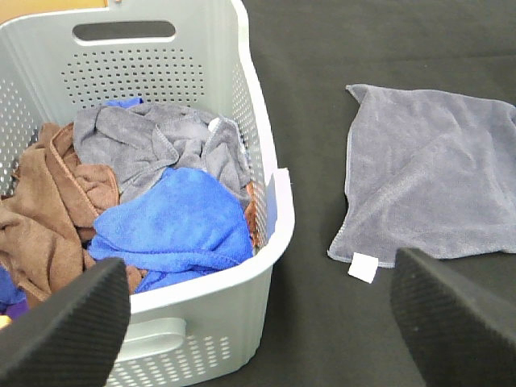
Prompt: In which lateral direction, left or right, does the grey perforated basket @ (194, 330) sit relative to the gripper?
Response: left

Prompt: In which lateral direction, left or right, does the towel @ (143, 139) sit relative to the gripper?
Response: left

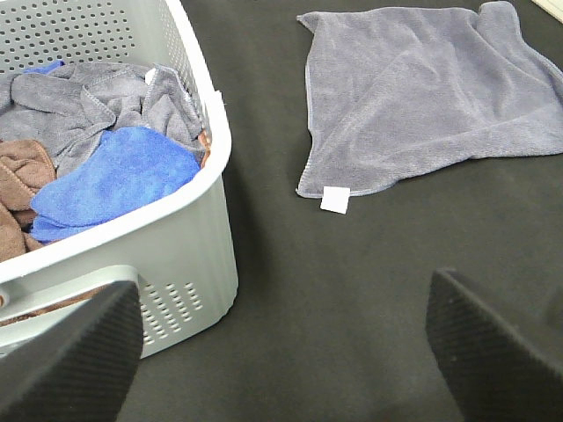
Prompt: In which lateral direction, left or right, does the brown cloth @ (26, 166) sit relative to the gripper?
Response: left

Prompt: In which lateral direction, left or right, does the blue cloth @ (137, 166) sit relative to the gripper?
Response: left

